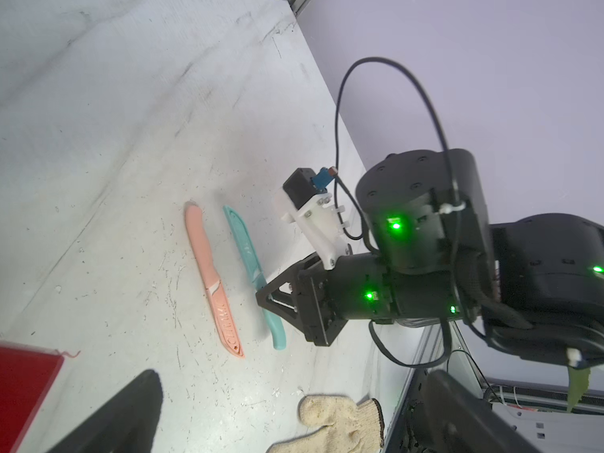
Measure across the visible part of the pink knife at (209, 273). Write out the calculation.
Physical span ≈ 16.5 cm
Edges: (189, 204), (233, 354)
Span in pixels = √((233 - 189)² + (354 - 204)²) = 156 px
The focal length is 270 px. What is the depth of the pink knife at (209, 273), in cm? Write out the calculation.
Depth = focal length · physical span / span in pixels = 270 · 16.5 / 156 = 28.6 cm
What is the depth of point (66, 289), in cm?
22.2
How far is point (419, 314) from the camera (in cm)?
20.8
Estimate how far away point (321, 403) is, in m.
0.360
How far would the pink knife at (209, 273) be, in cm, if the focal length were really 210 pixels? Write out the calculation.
Depth = focal length · physical span / span in pixels = 210 · 16.5 / 156 = 22.2 cm
